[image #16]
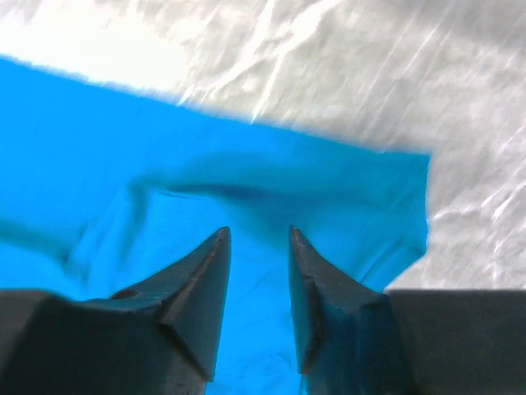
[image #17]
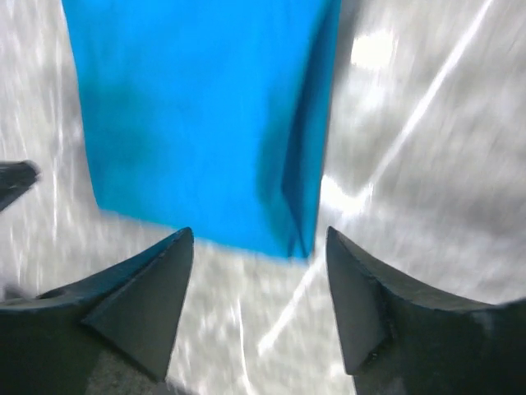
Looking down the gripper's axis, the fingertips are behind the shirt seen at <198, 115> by 10 cm.
